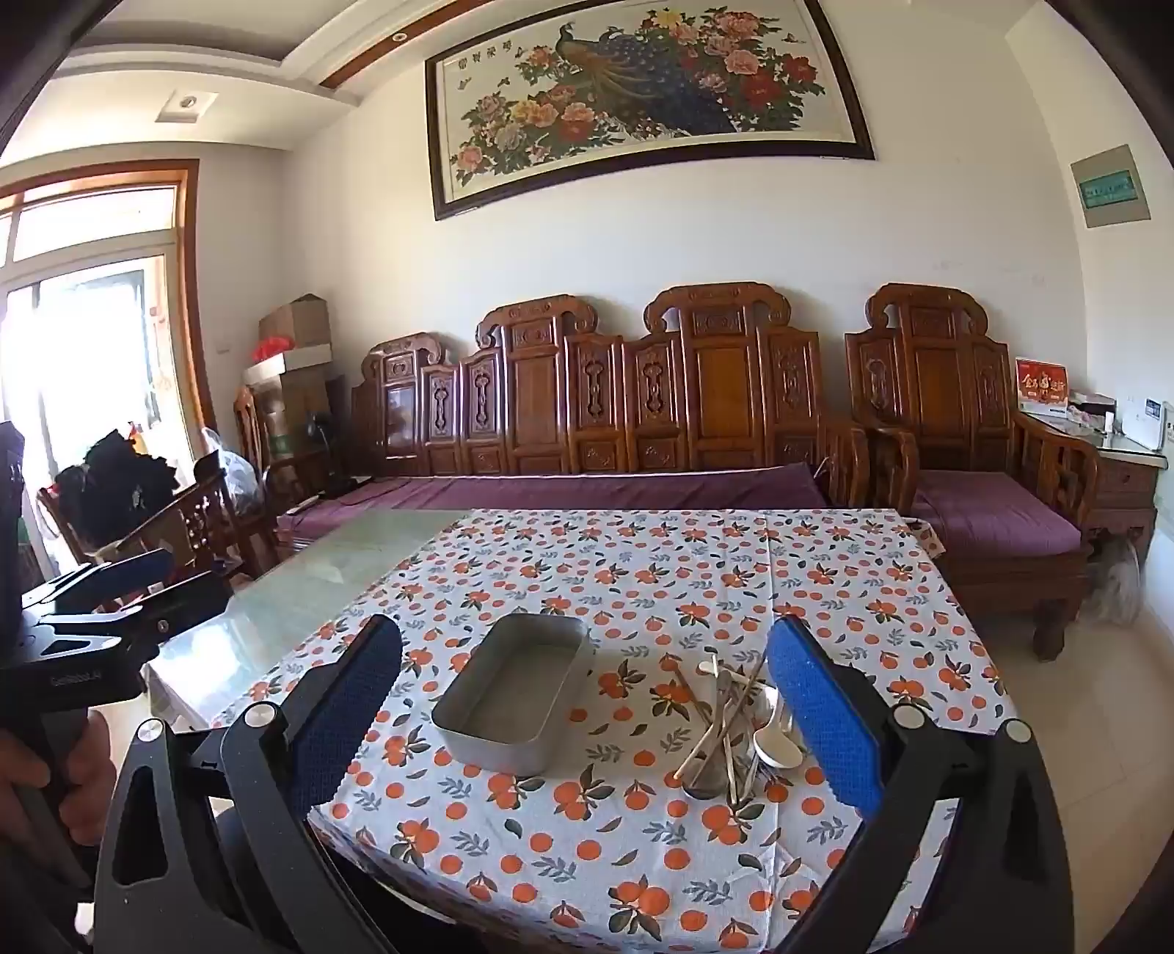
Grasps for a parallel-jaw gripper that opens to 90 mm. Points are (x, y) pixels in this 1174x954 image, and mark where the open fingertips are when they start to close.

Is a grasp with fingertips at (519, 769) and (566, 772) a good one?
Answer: No

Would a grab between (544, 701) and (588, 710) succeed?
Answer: Yes

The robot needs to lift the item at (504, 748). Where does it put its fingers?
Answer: [[554, 685], [594, 690]]

